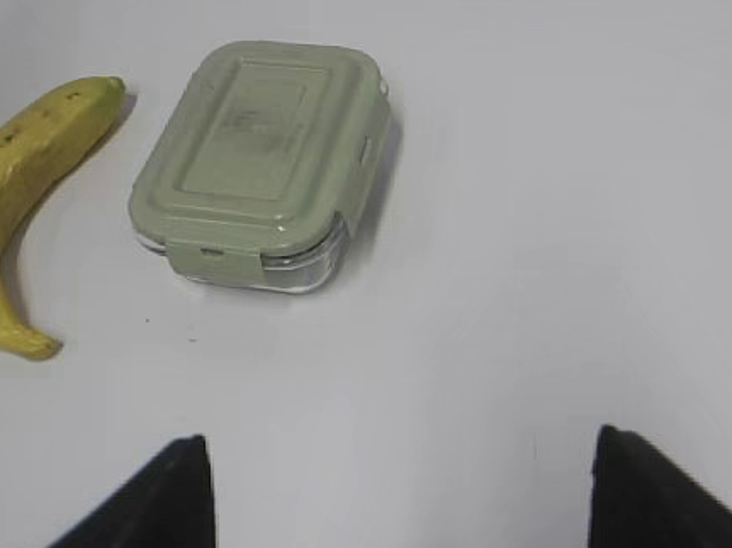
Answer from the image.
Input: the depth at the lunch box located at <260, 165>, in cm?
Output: 39.5 cm.
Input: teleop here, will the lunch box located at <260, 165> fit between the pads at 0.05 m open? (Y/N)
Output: N.
